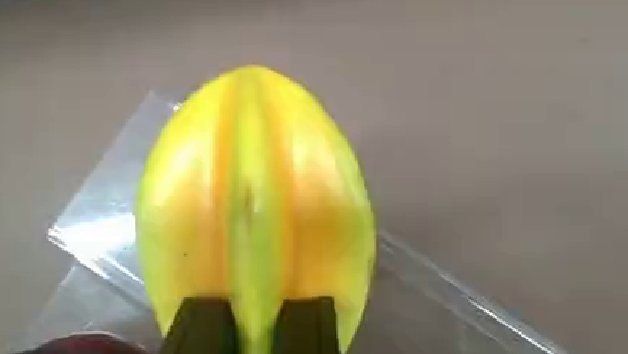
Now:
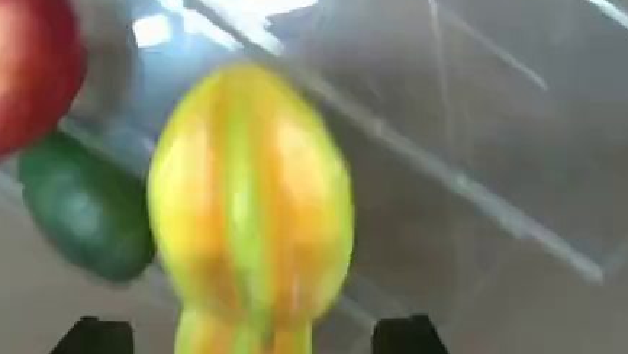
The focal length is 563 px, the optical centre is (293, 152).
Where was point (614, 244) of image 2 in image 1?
out of view
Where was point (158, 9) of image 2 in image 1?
hidden
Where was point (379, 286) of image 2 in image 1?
out of view
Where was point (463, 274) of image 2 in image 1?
out of view
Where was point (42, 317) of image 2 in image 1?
out of view
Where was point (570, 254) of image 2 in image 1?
out of view
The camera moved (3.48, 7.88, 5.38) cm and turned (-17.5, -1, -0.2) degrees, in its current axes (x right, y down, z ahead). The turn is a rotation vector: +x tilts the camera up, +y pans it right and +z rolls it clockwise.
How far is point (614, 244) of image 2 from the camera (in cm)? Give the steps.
Match in image 1: out of view, so can't triangulate
Depth: about 35.2 cm
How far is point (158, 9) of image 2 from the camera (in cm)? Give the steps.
Match in image 1: hidden, so can't triangulate
Depth: about 32.4 cm
